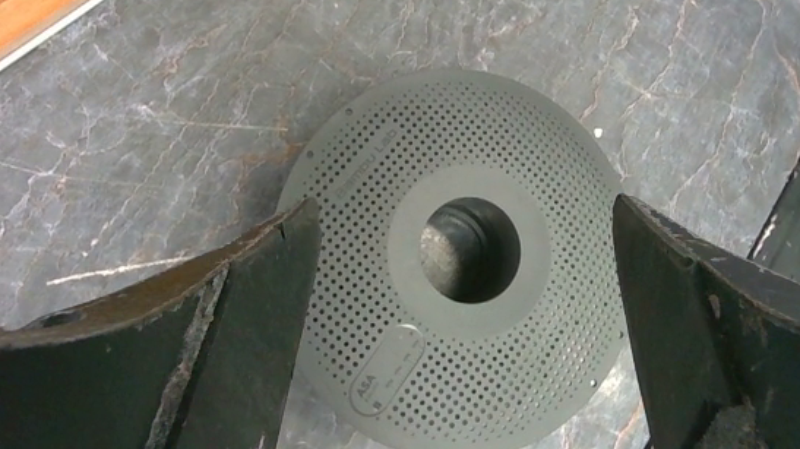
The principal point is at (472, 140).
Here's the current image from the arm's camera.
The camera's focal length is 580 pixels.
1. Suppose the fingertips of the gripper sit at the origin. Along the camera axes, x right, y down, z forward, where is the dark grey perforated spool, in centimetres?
(-1.4, 9.6, 13.0)
